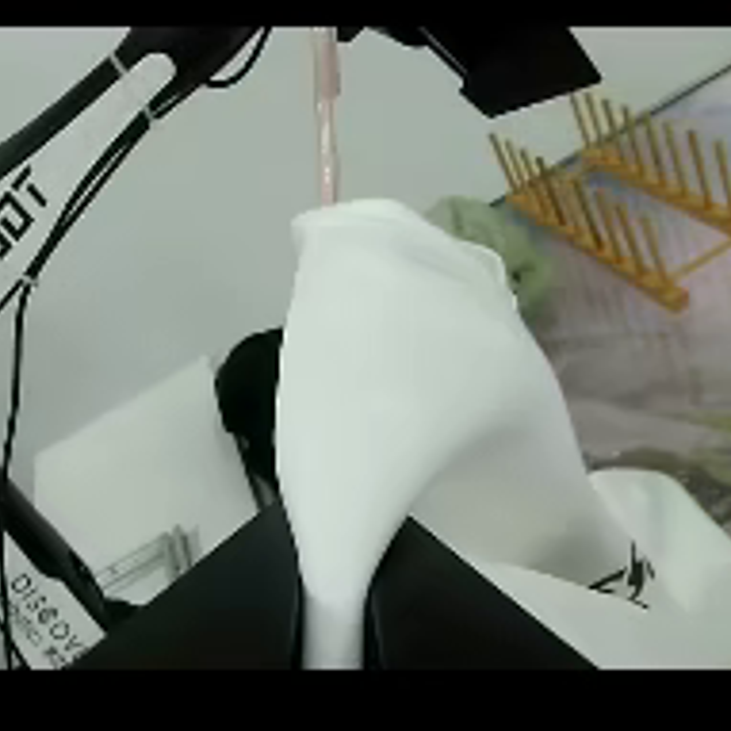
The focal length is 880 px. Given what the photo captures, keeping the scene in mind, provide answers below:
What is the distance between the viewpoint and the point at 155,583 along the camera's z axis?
0.847 meters

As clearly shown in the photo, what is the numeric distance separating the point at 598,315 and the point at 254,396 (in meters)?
0.364

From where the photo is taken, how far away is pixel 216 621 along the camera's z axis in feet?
0.414

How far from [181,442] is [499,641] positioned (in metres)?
0.941

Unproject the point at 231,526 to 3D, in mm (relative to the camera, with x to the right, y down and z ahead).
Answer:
(-135, 162, 873)

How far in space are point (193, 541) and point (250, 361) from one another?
0.207 meters

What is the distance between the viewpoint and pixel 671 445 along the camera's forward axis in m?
0.710

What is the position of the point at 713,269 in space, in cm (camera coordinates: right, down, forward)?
(33.2, -9.1, 85.6)

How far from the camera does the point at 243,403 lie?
3.106ft

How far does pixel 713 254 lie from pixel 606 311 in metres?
0.114

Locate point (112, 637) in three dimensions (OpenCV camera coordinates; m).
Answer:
(-0.037, 0.040, 0.126)

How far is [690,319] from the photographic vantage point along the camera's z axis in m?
0.817

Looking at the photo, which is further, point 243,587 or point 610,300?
point 610,300

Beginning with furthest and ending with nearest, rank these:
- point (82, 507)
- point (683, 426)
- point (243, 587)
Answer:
point (82, 507), point (683, 426), point (243, 587)

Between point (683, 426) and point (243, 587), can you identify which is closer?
point (243, 587)

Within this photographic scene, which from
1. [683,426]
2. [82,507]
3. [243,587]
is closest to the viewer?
[243,587]

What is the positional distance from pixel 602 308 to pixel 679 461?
0.762 ft

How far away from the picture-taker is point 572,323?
888 mm

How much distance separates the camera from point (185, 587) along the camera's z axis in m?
0.136

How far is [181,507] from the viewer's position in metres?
0.936

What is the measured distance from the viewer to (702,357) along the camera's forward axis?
0.773m

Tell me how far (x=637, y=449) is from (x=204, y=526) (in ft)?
1.424

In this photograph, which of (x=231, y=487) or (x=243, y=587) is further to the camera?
(x=231, y=487)
